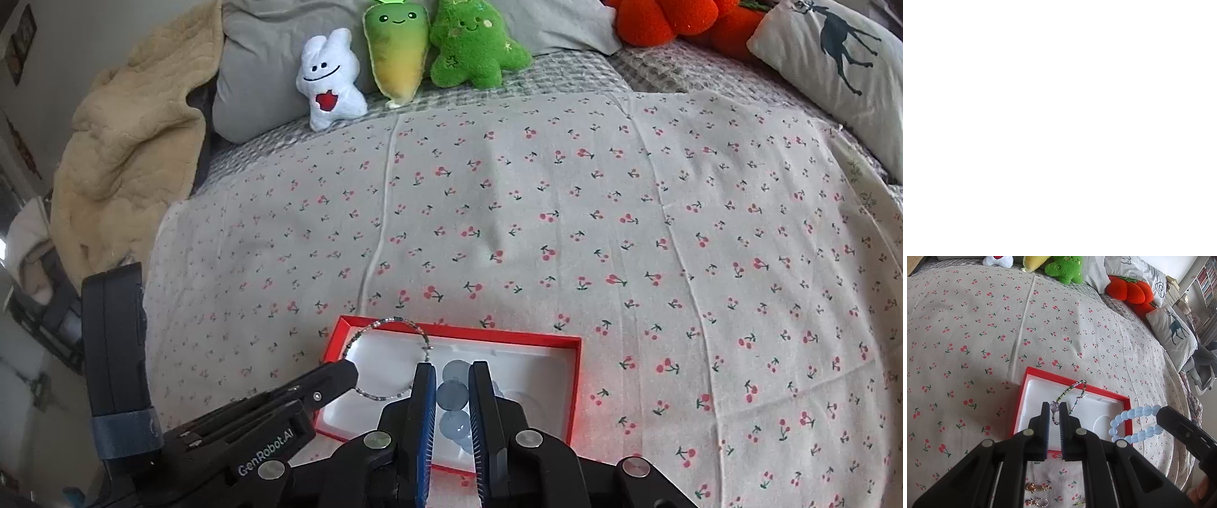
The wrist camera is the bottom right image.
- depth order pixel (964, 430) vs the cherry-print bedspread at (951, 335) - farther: the cherry-print bedspread at (951, 335)
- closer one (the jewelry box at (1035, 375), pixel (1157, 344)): the jewelry box at (1035, 375)
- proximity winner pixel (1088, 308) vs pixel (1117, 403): pixel (1117, 403)
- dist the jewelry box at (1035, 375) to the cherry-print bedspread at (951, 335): 16.8 centimeters
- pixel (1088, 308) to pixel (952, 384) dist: 35.9 centimeters
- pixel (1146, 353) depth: 41.2 centimeters
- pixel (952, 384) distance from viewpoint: 13.7 centimeters
